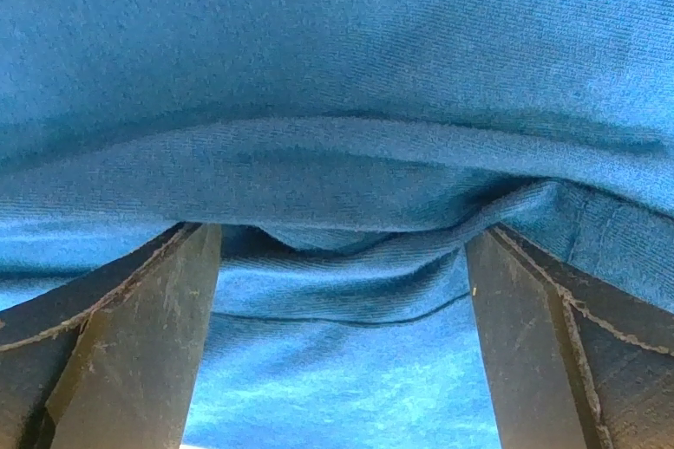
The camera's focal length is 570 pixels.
Moving straight along its axis, the tool tip reaches the level of the navy cloth at (351, 68) after 1.1 centimeters.
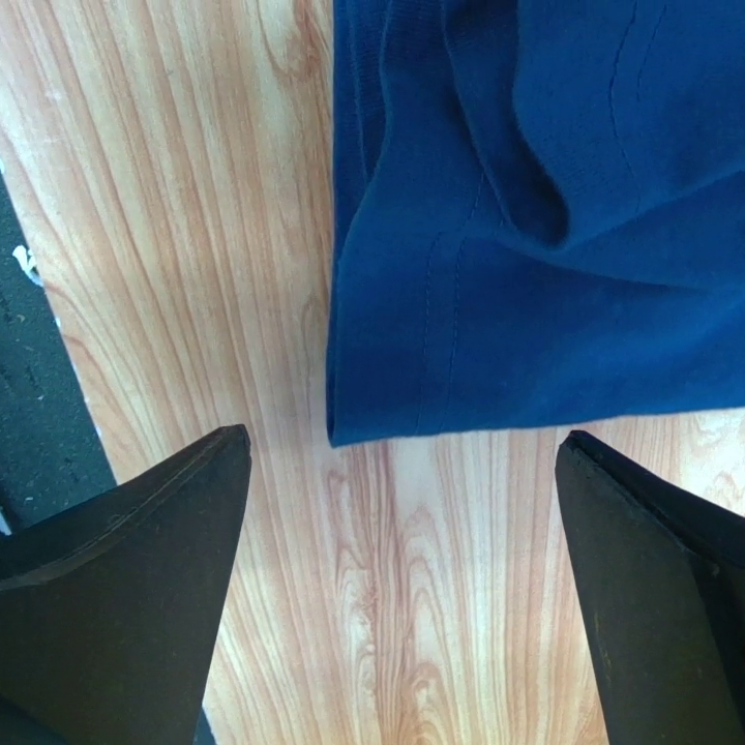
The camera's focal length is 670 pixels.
Moving straight along its axis, the tool tip reaches the level of the navy cloth at (703, 203) after 4.0 centimeters.
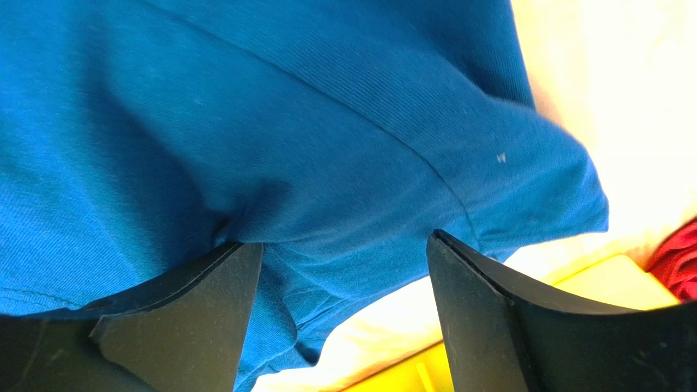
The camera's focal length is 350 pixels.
Moving straight along its axis, the tool tip reaches the level of the navy cloth at (313, 127) after 1.0 centimeters.
